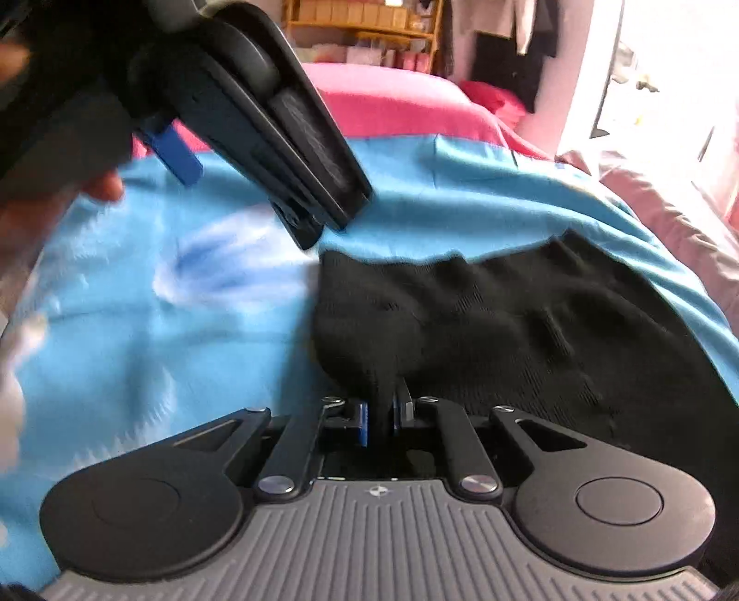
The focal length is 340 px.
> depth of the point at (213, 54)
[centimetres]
Approx. 7.2 cm.
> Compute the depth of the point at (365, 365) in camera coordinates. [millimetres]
Approx. 143 mm.
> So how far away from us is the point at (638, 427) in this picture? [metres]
Approx. 0.138 m.
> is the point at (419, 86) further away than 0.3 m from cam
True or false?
True.
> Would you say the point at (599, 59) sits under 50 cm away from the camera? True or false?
False.
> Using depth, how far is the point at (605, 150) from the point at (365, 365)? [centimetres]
Approx. 100.2 cm.
